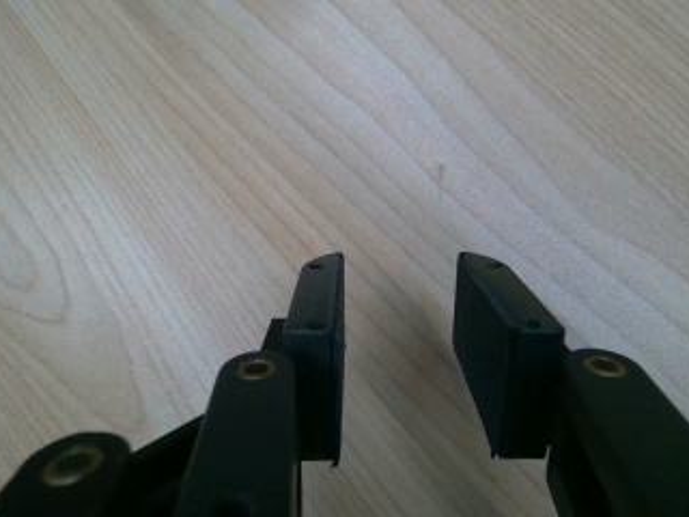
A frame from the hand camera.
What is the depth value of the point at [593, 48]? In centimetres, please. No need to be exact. 13
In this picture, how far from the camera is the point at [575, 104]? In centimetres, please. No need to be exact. 13
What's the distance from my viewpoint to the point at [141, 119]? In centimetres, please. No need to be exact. 14
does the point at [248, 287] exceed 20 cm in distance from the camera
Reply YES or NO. NO.
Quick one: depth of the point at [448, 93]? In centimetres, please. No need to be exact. 13
